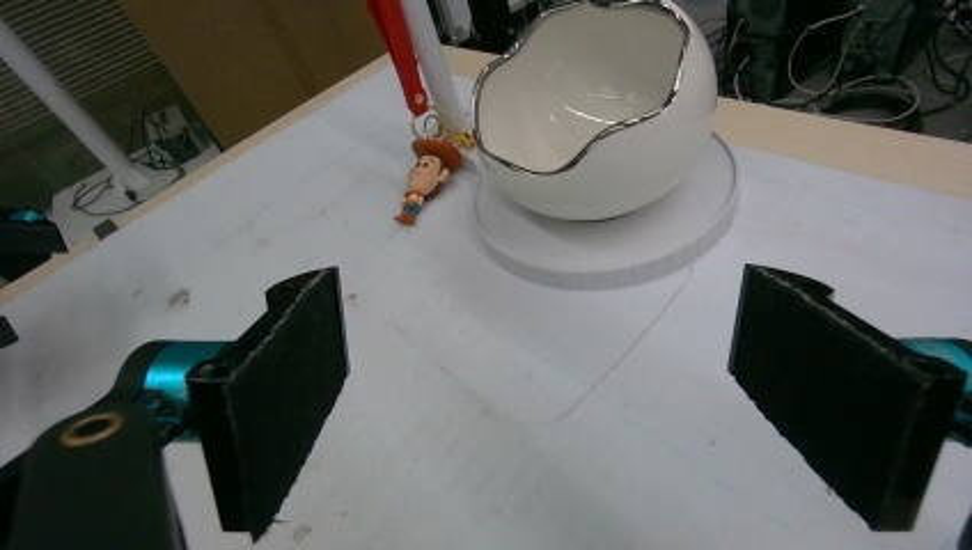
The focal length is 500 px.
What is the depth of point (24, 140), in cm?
204.1
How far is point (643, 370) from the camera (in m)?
0.236
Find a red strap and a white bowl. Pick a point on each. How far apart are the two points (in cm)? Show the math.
Red strap: at (395, 35), depth ~ 33.8 cm
White bowl: at (594, 97), depth ~ 31.6 cm
Difference in the image plane ~ 14.0 cm
Depth difference = 33.8 - 31.6 = 2.2 cm
Straight-line distance = sqrt(difference in the image plane**2 + depth difference**2) = sqrt(14.0**2 + 2.2**2) = 14.2 cm
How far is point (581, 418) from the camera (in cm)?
22.8
